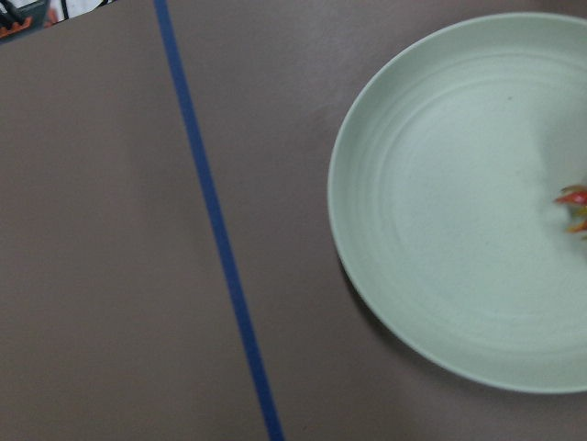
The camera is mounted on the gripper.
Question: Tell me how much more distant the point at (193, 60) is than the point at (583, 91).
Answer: about 6.1cm

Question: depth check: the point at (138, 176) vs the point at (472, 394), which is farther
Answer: the point at (138, 176)

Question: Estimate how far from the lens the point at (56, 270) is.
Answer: about 31.6cm

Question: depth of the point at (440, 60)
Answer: about 27.1cm

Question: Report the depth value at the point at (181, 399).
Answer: about 29.6cm

